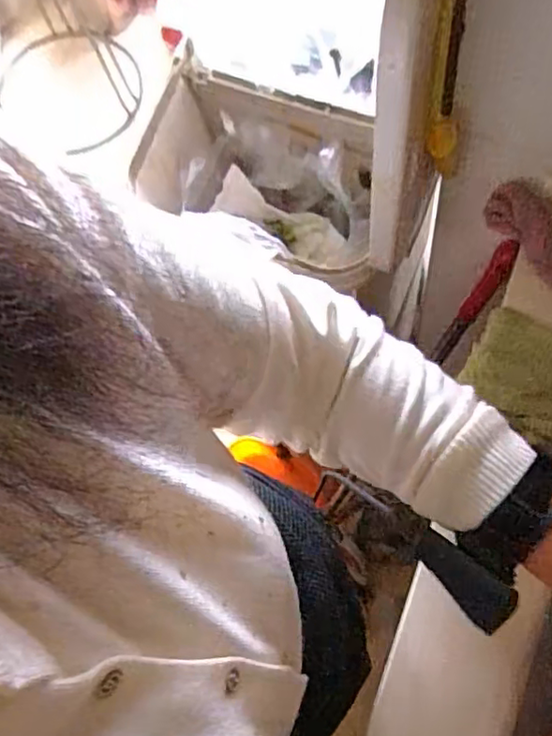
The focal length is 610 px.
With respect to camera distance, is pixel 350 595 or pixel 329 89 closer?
pixel 350 595

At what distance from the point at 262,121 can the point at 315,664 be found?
0.609m

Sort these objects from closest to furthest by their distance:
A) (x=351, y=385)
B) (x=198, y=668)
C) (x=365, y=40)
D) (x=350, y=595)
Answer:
(x=198, y=668)
(x=351, y=385)
(x=350, y=595)
(x=365, y=40)

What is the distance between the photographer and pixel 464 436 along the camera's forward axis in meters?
0.324

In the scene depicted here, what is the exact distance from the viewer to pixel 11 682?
0.158 m

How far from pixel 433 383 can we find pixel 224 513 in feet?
0.487

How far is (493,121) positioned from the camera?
57.3 cm

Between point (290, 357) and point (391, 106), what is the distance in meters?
0.291

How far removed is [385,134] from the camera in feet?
1.818

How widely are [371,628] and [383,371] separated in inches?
9.99

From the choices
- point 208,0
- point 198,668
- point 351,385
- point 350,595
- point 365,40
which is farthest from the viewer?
point 365,40

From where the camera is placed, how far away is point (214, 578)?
0.258 meters

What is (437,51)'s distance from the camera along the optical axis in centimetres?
49.1

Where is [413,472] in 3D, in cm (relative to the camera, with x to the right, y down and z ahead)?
(8.0, 6.2, 34.2)

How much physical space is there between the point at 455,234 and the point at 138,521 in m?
0.580

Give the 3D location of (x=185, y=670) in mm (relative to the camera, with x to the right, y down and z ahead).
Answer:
(-35, 118, 221)

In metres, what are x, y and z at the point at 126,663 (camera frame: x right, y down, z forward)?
(-0.051, 0.103, 0.202)

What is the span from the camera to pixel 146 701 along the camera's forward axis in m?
0.205

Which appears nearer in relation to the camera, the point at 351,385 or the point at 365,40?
the point at 351,385

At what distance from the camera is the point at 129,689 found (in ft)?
0.660

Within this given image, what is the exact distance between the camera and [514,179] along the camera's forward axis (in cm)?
57.5

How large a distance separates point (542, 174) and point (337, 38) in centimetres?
33.2
